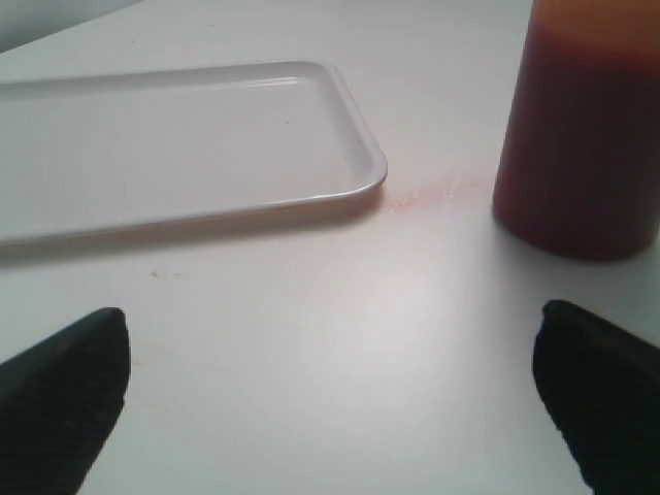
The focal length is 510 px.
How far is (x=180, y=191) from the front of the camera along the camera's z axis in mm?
259

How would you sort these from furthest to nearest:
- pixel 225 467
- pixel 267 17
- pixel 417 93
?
1. pixel 267 17
2. pixel 417 93
3. pixel 225 467

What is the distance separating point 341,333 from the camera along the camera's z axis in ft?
0.600

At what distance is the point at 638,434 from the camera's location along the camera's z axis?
7.7 cm

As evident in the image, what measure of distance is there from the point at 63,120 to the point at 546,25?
287 millimetres

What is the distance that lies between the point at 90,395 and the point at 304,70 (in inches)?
12.81

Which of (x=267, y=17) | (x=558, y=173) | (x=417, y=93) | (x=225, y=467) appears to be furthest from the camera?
(x=267, y=17)

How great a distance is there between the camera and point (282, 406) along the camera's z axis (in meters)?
0.159

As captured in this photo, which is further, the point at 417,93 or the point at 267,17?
the point at 267,17

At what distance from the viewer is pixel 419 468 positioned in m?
0.143

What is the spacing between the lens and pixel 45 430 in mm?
77

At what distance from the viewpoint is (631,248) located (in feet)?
0.670

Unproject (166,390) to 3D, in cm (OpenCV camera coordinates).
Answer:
(-5.2, 5.4, 16.5)

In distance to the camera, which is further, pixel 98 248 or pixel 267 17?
pixel 267 17

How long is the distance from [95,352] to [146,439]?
0.245 ft

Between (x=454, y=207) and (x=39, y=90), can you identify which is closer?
(x=454, y=207)

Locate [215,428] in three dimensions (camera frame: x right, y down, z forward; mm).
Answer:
(-34, 61, 154)

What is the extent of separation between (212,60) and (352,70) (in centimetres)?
11.5

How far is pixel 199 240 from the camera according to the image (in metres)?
0.227

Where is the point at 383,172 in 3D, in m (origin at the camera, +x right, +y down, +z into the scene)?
(0.027, -0.026, 0.251)

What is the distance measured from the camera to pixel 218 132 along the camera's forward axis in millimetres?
310

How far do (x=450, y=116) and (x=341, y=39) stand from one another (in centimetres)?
17.1

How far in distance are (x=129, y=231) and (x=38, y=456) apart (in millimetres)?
167
